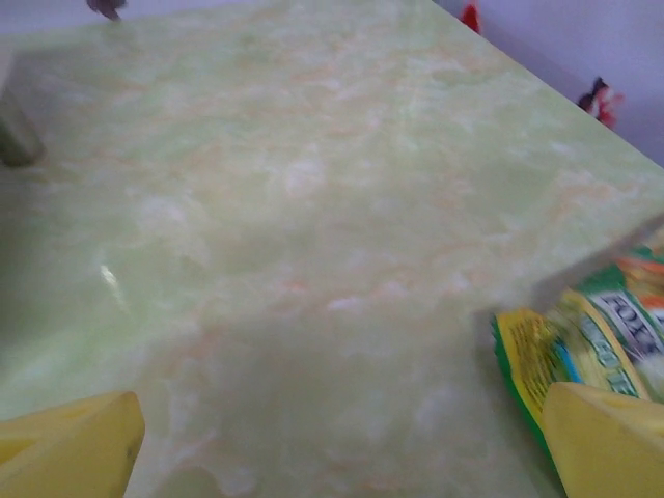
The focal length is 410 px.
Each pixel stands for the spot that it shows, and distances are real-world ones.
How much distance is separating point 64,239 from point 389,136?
0.19 metres

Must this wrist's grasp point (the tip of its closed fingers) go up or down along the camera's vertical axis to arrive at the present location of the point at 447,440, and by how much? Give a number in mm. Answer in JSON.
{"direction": "down", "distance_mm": 30}

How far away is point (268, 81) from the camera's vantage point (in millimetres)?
296

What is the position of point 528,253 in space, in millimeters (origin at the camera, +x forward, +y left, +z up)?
(192, -92, -2)

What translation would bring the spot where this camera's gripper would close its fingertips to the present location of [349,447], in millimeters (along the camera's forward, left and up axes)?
(45, -3, -32)

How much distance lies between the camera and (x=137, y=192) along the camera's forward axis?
0.22m

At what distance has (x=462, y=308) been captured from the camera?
17.3 centimetres

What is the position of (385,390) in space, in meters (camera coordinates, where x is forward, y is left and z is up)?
(0.151, -0.019, -0.053)

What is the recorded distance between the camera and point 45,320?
0.17 metres

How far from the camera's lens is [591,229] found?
20.2 centimetres

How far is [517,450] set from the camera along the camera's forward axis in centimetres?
13.7

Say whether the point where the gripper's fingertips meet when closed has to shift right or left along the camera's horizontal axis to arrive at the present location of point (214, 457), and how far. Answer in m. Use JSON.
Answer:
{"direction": "left", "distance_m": 0.043}

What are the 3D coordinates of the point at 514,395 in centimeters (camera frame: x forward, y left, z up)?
(14.1, -6.3, -5.1)

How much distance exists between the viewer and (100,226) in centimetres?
20.4

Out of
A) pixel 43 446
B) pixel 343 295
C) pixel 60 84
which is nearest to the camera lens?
pixel 43 446

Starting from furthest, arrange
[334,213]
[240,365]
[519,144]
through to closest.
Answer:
[519,144] > [334,213] > [240,365]

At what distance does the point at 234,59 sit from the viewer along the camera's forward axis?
0.32 metres

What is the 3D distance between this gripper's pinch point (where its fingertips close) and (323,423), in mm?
57

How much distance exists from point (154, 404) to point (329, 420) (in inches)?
2.55

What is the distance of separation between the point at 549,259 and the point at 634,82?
6.83 inches

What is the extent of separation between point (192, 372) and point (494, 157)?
7.86 inches

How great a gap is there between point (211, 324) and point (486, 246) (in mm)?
132

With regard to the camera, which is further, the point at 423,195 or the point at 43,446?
the point at 423,195

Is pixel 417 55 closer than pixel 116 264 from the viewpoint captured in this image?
No

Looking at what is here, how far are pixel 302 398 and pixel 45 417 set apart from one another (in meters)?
0.09

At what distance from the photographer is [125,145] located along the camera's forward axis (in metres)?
0.25

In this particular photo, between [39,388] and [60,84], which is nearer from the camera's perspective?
[39,388]
